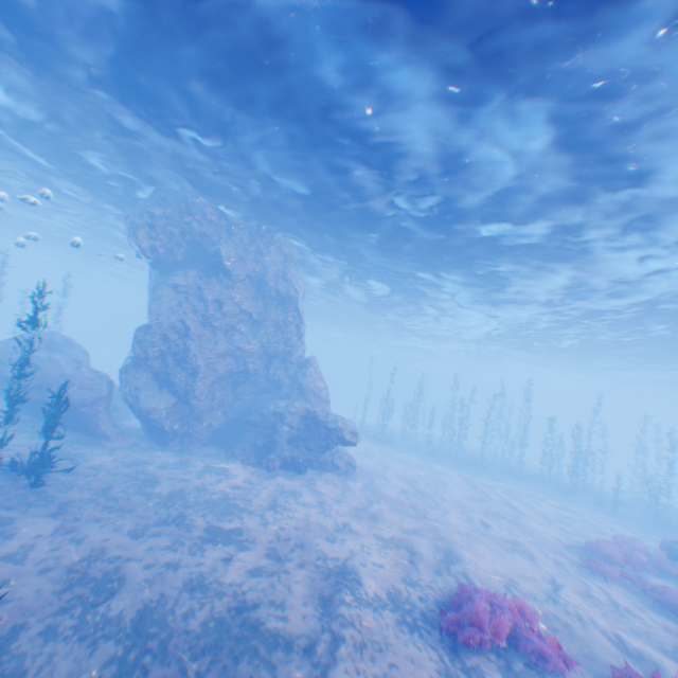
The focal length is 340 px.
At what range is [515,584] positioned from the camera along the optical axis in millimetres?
10039

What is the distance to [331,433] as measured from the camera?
16.2 m

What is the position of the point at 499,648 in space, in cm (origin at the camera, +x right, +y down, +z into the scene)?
(335, 647, 708)

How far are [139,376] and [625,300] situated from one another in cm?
2611

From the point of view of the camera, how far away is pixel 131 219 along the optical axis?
17.5m

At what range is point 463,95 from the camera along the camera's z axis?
8969 millimetres

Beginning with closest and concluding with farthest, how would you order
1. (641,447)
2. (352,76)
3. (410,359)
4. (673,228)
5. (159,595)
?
1. (159,595)
2. (352,76)
3. (673,228)
4. (641,447)
5. (410,359)

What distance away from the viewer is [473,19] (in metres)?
7.18

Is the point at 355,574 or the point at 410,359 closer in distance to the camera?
the point at 355,574

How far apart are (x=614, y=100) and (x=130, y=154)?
18.0 meters

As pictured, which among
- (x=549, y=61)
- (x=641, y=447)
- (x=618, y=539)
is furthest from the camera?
(x=641, y=447)

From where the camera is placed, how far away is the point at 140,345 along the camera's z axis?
51.2 feet

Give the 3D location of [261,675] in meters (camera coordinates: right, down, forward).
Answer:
(-1.24, 5.36, 5.40)

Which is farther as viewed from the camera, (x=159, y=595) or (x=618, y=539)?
(x=618, y=539)

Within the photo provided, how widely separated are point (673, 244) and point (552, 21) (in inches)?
437

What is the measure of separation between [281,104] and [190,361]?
11.5 m

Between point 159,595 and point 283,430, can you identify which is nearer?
point 159,595

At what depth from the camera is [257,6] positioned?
790 centimetres

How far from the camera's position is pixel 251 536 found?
9445mm

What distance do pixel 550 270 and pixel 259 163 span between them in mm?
15304

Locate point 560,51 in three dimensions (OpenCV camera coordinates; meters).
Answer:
(4.85, -6.28, 7.41)

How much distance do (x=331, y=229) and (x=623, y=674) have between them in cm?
1846

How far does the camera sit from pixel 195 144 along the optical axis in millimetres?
13750
